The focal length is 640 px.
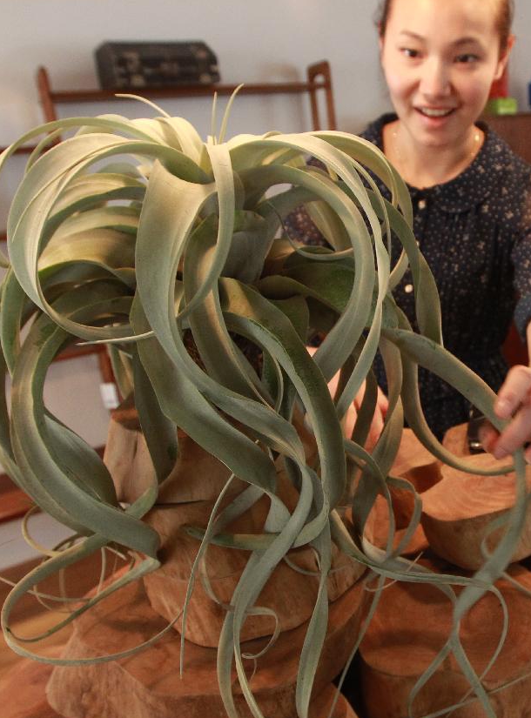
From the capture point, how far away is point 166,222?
311mm

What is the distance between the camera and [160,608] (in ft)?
1.51

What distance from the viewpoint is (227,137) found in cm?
225

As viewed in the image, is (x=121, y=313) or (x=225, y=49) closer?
(x=121, y=313)

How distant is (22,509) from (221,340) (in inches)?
61.6

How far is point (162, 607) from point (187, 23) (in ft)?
6.84

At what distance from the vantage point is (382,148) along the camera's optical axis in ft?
3.57

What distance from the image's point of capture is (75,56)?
6.39 ft

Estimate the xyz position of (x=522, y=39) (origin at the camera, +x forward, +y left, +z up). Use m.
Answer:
(2.81, -1.12, 1.39)

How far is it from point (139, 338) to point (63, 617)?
3.73 ft

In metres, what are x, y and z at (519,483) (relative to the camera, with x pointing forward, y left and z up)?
(0.37, -0.14, -0.07)

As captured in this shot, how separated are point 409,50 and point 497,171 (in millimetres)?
230

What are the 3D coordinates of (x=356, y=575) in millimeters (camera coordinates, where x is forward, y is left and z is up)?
(472, -66, -158)

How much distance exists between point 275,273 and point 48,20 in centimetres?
187

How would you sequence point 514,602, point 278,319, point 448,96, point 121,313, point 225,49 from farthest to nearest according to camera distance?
1. point 225,49
2. point 448,96
3. point 514,602
4. point 121,313
5. point 278,319

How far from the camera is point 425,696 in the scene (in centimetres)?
46

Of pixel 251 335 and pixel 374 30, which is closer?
pixel 251 335

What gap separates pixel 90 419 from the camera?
2.11 meters

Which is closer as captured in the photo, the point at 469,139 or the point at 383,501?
the point at 383,501

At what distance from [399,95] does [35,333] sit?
2.40 ft

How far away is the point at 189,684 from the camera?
0.41m

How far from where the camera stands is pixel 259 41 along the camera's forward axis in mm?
2233

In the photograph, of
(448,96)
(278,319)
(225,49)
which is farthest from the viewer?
(225,49)
